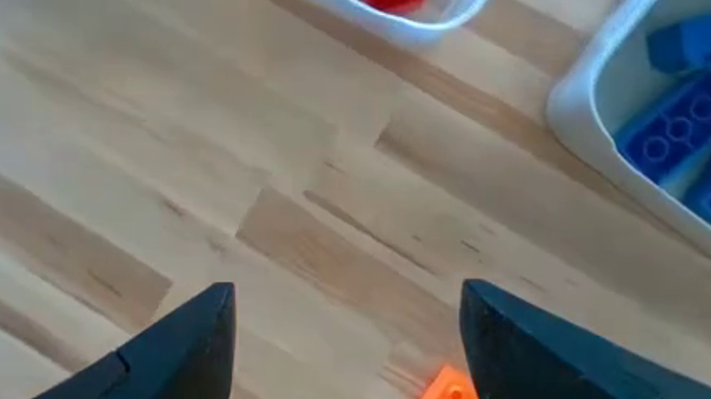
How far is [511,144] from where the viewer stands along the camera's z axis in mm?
330

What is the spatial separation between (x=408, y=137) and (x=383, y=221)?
0.05 meters

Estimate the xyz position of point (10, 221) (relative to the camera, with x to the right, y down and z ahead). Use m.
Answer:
(-0.220, 0.014, 0.325)

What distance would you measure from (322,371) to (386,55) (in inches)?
7.70

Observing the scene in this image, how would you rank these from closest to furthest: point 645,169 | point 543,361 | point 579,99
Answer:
point 543,361 → point 579,99 → point 645,169

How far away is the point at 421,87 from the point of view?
1.075 ft

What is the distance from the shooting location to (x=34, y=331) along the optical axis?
328mm

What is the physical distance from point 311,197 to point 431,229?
0.245 feet

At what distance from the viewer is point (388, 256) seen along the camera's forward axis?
0.33 metres

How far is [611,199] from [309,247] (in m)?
0.18

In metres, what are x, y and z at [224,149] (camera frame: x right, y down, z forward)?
(-0.080, -0.031, 0.326)

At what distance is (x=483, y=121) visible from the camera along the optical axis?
32.9cm

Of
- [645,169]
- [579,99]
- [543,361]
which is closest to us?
[543,361]

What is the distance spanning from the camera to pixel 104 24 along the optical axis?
0.32 metres

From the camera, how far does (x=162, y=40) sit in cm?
32.3

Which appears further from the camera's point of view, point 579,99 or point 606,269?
point 606,269

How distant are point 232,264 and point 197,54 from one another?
131 mm

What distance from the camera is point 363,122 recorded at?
32.8cm

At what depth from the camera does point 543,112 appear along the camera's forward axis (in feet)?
1.08

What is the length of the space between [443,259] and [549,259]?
0.06 meters

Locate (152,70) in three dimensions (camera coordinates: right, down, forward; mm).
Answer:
(-125, -79, 323)

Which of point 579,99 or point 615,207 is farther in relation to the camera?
point 615,207

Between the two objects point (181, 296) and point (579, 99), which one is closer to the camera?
point (579, 99)
